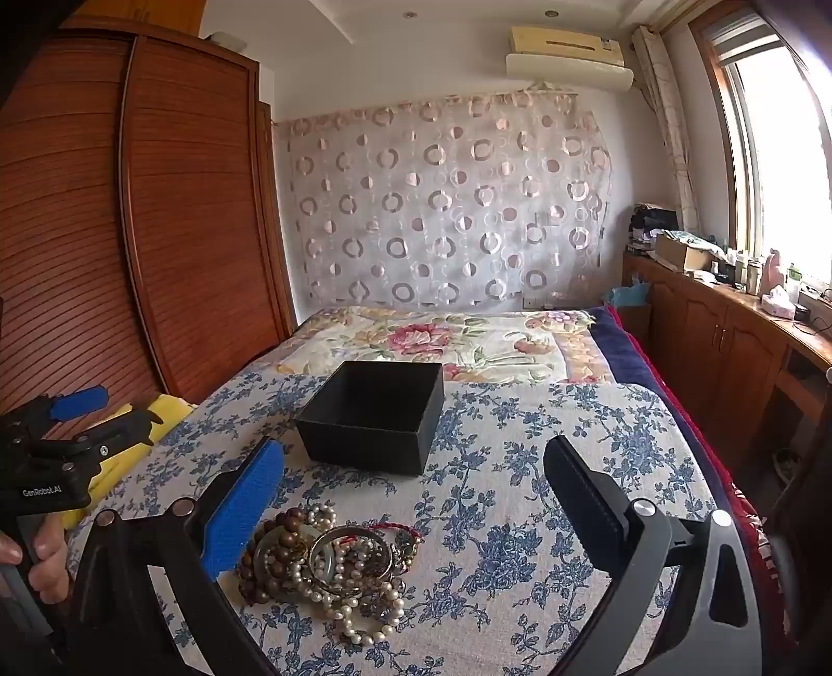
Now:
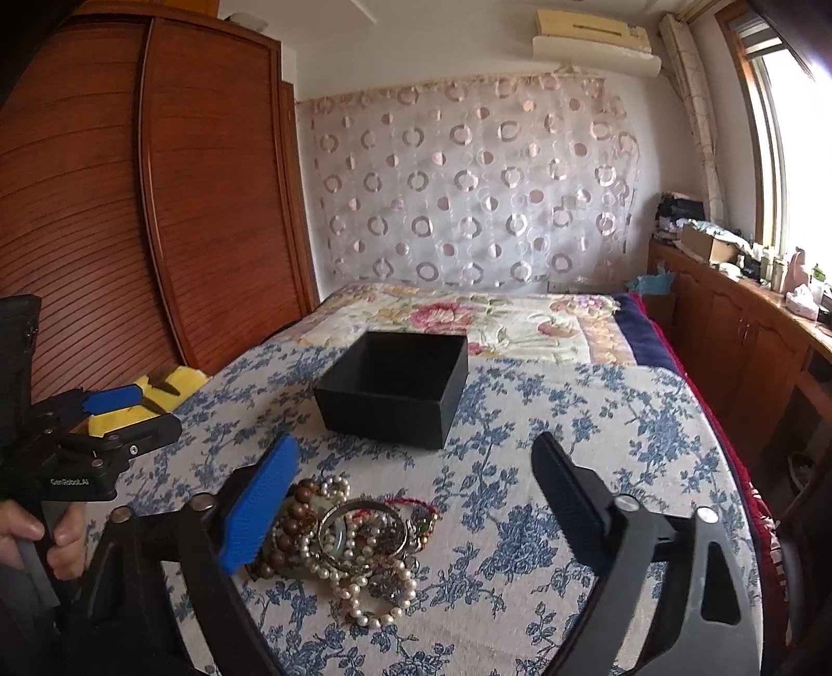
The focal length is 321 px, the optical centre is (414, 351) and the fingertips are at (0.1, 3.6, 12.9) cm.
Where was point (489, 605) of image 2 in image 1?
[474, 619]
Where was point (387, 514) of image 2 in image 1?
[372, 539]
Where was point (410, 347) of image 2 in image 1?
[387, 378]
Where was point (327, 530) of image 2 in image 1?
[317, 556]
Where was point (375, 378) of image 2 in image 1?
[355, 409]
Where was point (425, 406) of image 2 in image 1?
[403, 436]
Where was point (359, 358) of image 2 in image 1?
[339, 389]
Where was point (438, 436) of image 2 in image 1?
[417, 464]
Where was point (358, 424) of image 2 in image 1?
[339, 453]
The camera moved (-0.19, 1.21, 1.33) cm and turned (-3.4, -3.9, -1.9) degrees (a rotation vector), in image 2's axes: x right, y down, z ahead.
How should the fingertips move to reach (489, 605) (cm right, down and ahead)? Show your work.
Match in image 1: (474, 619)
Lens distortion: too large to triangulate
Depth by eye ≈ 15.2 cm
Right of the camera ≈ 4.8 cm
Down from the camera ≈ 16.1 cm
Offset = (right, down, depth) - fingertips = (4.8, 16.1, 15.2) - (0.1, 3.6, 12.9) = (4.7, 12.5, 2.3) cm
Would the fingertips close on that exact spot? no
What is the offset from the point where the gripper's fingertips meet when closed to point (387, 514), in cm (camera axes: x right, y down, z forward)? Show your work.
Match in image 1: (372, 539)
Lens distortion: too large to triangulate
Depth by eye ≈ 21.7 cm
Right of the camera ≈ -2.0 cm
Down from the camera ≈ 12.2 cm
Offset = (right, down, depth) - fingertips = (-2.0, 12.2, 21.7) - (0.1, 3.6, 12.9) = (-2.1, 8.6, 8.8) cm
Would the fingertips close on that exact spot? no
